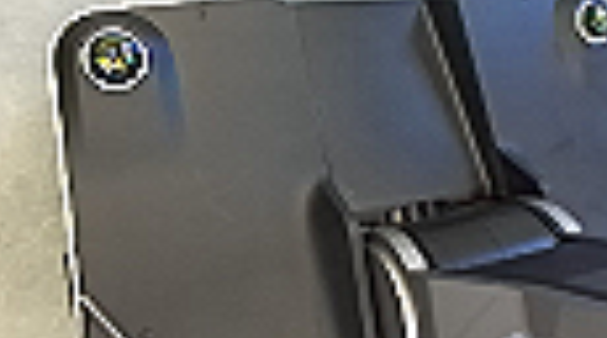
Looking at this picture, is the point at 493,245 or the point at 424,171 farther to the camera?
the point at 424,171

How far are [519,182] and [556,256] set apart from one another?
146mm

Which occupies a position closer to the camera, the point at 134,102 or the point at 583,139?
the point at 134,102

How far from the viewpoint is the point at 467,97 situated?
53.6 centimetres

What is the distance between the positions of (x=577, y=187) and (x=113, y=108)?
491 millimetres

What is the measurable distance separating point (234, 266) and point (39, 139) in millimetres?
426

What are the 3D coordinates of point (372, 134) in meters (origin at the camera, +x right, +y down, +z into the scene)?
(0.073, -0.037, 0.510)

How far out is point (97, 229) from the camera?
1.323ft

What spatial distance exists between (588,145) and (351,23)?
0.308 meters

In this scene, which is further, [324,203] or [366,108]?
[366,108]

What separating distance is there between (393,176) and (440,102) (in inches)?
4.40

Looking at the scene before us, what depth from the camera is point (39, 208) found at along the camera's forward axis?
675 mm

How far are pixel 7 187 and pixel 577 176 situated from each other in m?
0.729

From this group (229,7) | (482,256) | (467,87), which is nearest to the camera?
(482,256)

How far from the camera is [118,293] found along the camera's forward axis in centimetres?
40.0

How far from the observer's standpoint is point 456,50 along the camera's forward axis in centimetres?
54.1

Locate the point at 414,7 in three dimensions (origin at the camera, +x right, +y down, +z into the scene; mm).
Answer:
(134, -195, 574)

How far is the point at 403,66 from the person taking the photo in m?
0.543

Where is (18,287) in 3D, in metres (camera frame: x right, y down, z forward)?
(-0.392, 0.163, 0.669)

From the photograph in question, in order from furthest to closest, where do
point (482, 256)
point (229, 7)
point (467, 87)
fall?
point (467, 87) → point (229, 7) → point (482, 256)

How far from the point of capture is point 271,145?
1.451 ft

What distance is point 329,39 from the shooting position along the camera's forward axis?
1.740ft

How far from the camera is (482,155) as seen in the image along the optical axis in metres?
0.526
